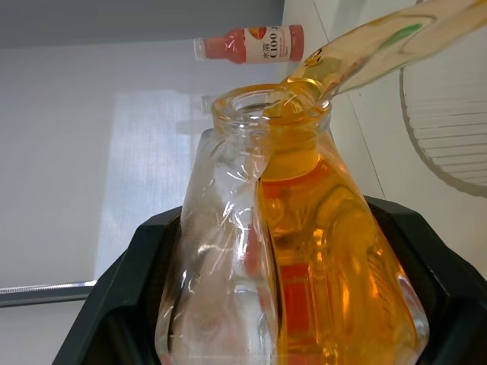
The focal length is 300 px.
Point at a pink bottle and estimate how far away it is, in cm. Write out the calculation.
Position in the image: (262, 45)
Edges: (195, 48), (304, 42)
Apparent size = √((304 − 195)² + (48 − 42)²) = 109 px
Real size ≈ 19.5 cm
Distance from the camera = focal length × real size ÷ apparent size = 300 × 19.5 ÷ 109 = 53.7 cm
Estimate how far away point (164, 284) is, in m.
0.068
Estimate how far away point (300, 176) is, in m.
0.081
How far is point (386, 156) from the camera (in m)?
0.291
